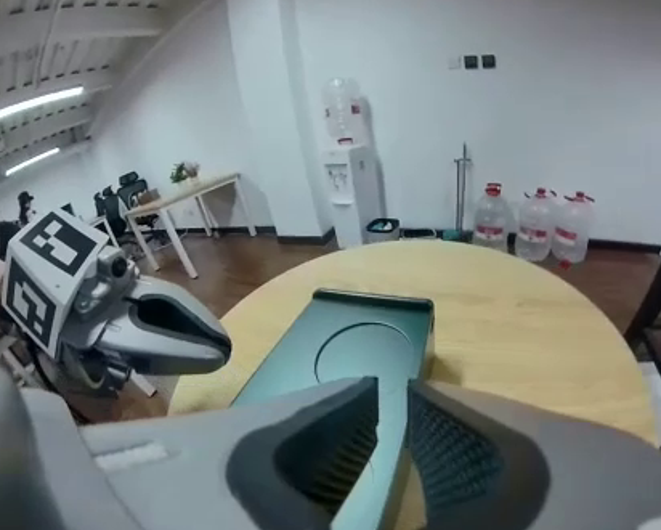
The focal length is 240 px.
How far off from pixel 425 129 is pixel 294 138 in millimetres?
994

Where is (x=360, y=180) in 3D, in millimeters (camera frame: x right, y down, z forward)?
(197, -605, 1675)

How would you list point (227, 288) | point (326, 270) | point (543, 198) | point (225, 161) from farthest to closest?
point (225, 161)
point (227, 288)
point (543, 198)
point (326, 270)

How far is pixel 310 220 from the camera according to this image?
7.005 feet

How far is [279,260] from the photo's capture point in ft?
7.05

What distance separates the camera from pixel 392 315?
0.719 feet

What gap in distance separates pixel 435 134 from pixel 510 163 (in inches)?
22.88

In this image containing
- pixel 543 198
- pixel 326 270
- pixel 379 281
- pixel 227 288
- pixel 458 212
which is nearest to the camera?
pixel 379 281

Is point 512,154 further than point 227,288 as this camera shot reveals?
No

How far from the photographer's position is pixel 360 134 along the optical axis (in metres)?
1.58

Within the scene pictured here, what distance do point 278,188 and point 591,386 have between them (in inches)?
88.35

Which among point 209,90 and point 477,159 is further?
point 209,90

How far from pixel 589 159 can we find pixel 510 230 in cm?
79.5

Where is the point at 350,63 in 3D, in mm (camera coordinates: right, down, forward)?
(71, -1461, 1474)

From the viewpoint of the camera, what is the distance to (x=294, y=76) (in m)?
1.59

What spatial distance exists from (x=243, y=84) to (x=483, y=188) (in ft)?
6.83

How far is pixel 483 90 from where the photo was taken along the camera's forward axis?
1.16 metres

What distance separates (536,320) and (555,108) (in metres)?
1.74

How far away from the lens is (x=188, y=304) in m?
0.21

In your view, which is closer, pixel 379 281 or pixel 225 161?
pixel 379 281

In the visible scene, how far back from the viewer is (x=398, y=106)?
1495 mm

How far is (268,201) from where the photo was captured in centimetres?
224.3

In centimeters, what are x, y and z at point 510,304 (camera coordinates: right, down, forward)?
(25.4, 5.8, 28.0)
